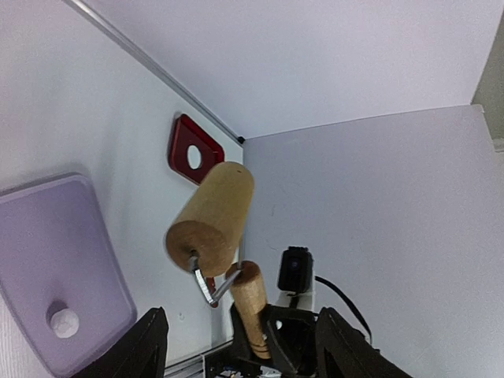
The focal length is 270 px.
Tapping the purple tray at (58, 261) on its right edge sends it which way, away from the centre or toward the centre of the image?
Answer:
away from the centre
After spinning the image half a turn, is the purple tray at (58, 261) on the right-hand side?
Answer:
yes
